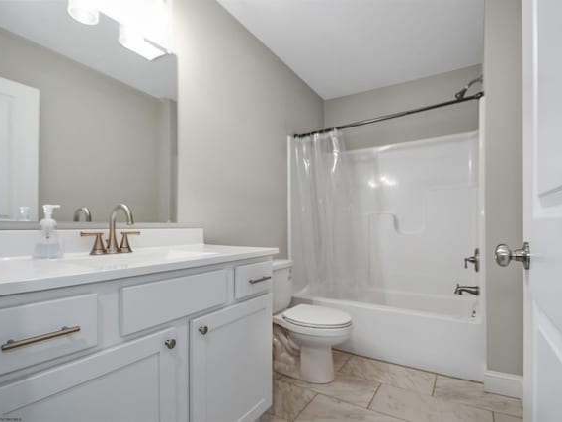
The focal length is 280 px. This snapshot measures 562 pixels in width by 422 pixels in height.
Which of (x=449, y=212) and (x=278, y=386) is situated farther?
(x=449, y=212)

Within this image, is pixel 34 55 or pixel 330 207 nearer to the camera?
pixel 34 55

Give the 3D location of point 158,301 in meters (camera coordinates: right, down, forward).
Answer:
(-0.36, 0.27, 0.86)

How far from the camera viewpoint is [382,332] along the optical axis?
1888 mm

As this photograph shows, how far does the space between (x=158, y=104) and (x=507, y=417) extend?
237 centimetres

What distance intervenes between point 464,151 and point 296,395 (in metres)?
2.22

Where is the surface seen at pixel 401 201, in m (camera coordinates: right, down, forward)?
(1.12, -0.09, 2.56)

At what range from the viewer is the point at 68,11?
4.03 feet

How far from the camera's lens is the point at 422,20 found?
190 centimetres

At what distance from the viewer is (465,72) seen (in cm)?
247

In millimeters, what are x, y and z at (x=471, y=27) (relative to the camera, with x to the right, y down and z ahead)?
(1366, -1313, 1955)

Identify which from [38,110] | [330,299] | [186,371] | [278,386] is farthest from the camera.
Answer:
[330,299]

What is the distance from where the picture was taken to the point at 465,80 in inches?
97.7

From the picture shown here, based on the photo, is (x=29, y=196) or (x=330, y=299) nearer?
(x=29, y=196)

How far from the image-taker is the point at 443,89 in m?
2.58

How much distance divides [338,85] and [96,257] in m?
2.59

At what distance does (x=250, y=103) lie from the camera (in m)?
2.11

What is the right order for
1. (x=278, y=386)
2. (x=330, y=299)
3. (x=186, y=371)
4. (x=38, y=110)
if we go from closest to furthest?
(x=186, y=371) → (x=38, y=110) → (x=278, y=386) → (x=330, y=299)

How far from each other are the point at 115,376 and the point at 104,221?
73 centimetres

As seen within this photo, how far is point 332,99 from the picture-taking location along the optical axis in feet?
10.3

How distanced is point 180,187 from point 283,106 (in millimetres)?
1319

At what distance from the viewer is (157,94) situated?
5.01ft

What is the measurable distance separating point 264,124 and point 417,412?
2069mm
